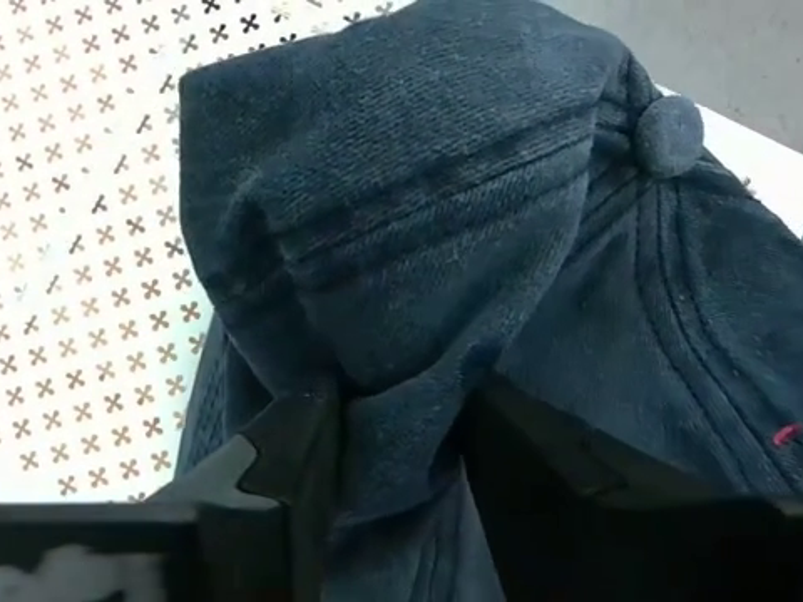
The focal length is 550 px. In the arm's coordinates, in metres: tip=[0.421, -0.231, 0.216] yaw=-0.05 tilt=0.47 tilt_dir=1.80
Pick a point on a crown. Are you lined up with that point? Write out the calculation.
Crown: pixel (400, 402)
Where the gripper would land: (409, 394)
Error right in the picture ≈ 0.000 m
Error up in the picture ≈ 0.000 m
Picture right, in the arm's axes = (cos(yaw), sin(yaw)) = (cos(-0.05), sin(-0.05)) = (0.999, -0.050)
Picture up, in the arm's axes = (-sin(yaw), cos(yaw)) = (0.050, 0.999)
Move = error right × picture right + error up × picture up = 0.000 × (0.999, -0.050) + 0.000 × (0.050, 0.999) = (0.000, 0.000) m
Goal = tip + move = (0.421, -0.231) + (0.000, 0.000) = (0.421, -0.231) m
Distance to move = √(0.000² + 0.000²) = 0.000 m
Lined up (within 0.02 m)? 0.000 < 0.02, so yes
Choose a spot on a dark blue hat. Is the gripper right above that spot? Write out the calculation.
Dark blue hat: pixel (460, 199)
Where the gripper would land: (409, 394)
Error right in the picture ≈ 0.010 m
Error up in the picture ≈ 0.034 m
Picture right, in the arm's axes = (cos(yaw), sin(yaw)) = (cos(-0.05), sin(-0.05)) = (0.999, -0.050)
Picture up, in the arm's axes = (-sin(yaw), cos(yaw)) = (0.050, 0.999)
Move = error right × picture right + error up × picture up = 0.010 × (0.999, -0.050) + 0.034 × (0.050, 0.999) = (0.012, 0.033) m
Goal = tip + move = (0.421, -0.231) + (0.012, 0.033) = (0.433, -0.198) m
Distance to move = √(0.012² + 0.033²) = 0.035 m
Lined up (within 0.02 m)? 0.035 ≥ 0.02, so no
